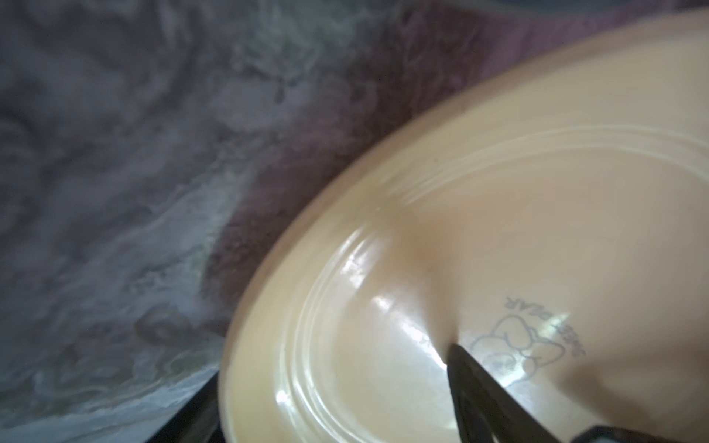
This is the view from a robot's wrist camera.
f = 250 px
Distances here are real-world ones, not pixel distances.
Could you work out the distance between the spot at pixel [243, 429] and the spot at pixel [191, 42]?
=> 10.0cm
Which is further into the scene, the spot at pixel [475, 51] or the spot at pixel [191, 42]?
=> The spot at pixel [475, 51]
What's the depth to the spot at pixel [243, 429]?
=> 8.1cm
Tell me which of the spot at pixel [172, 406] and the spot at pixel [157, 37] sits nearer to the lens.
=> The spot at pixel [157, 37]
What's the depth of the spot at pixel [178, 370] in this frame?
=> 8.2cm
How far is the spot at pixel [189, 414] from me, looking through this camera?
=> 6.4cm
